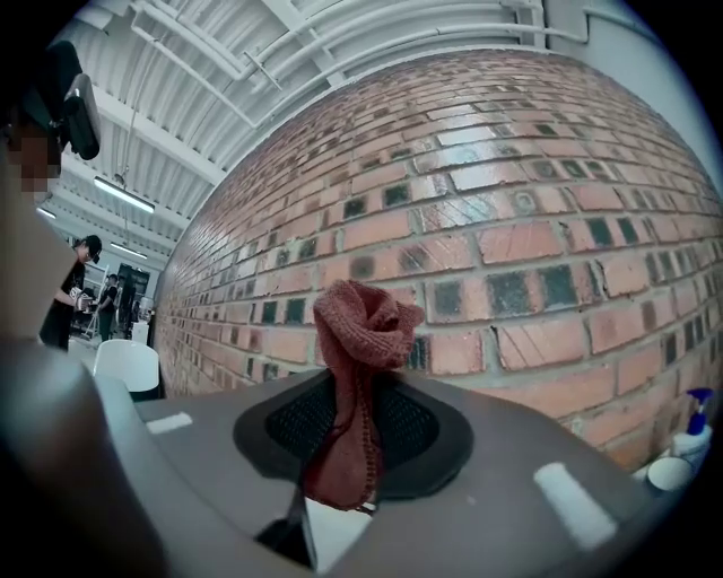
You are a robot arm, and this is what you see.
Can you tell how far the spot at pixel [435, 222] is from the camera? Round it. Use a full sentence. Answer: The distance between the camera and the spot at pixel [435, 222] comes out to 22 centimetres.
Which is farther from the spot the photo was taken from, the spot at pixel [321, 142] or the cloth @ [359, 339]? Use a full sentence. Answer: Between the spot at pixel [321, 142] and the cloth @ [359, 339], the more distant from the lens is the spot at pixel [321, 142].
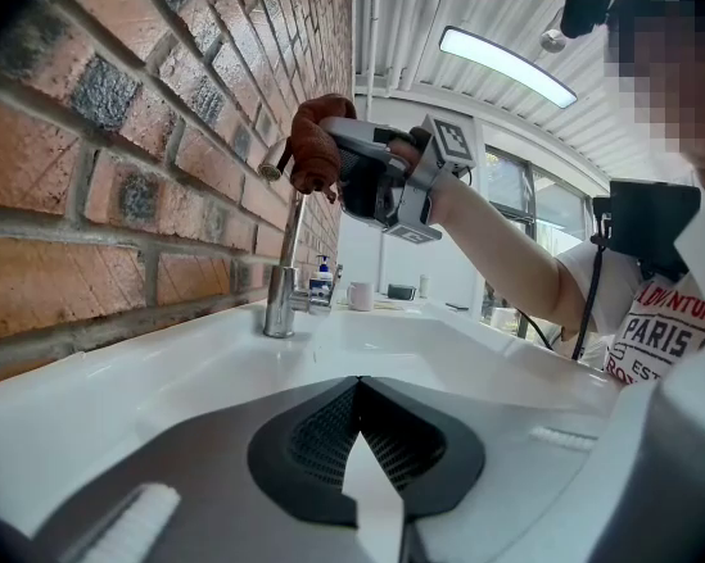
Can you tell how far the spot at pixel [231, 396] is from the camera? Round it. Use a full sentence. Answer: The distance between the camera and the spot at pixel [231, 396] comes out to 13 centimetres.
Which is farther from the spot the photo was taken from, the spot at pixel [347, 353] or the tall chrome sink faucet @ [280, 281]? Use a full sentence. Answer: Between the spot at pixel [347, 353] and the tall chrome sink faucet @ [280, 281], the more distant from the lens is the spot at pixel [347, 353].
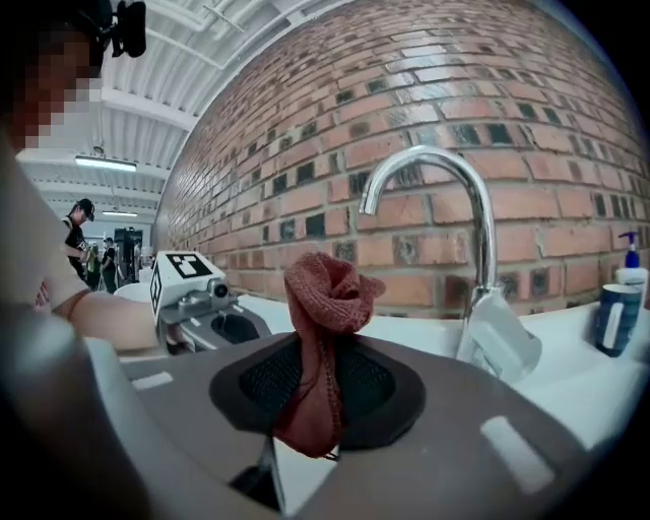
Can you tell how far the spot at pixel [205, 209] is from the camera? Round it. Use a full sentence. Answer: The distance between the camera and the spot at pixel [205, 209] comes out to 61 centimetres.
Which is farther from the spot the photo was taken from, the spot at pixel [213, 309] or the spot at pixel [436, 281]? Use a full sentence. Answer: Between the spot at pixel [213, 309] and the spot at pixel [436, 281], the more distant from the lens is the spot at pixel [436, 281].
